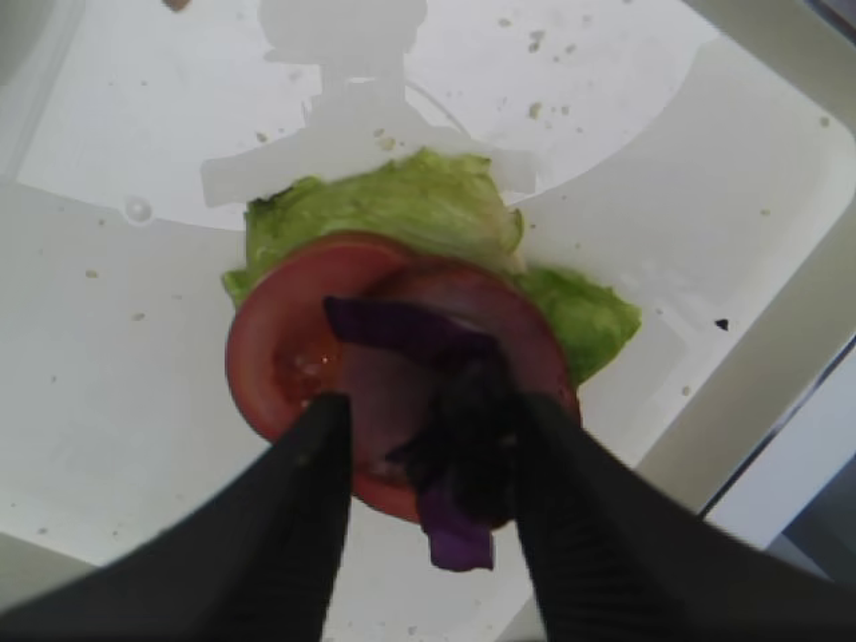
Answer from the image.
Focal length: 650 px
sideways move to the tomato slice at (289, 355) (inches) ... left by 1.4
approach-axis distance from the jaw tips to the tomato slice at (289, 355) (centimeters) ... 4.0
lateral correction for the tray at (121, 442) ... left
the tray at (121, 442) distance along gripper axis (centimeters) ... 6.5
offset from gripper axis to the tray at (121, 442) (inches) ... left by 3.6; down by 1.7
